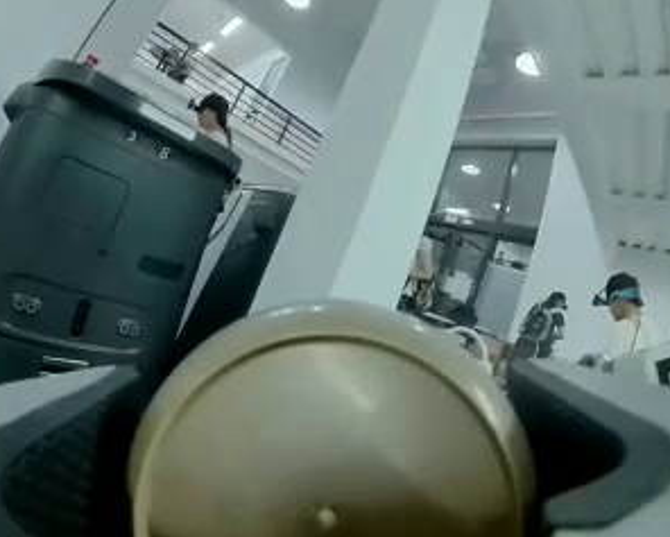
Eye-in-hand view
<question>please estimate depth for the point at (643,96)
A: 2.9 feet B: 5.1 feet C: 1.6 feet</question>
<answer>B</answer>
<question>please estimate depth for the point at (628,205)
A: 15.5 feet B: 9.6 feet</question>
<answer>B</answer>
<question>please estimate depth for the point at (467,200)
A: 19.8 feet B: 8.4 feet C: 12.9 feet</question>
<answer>A</answer>
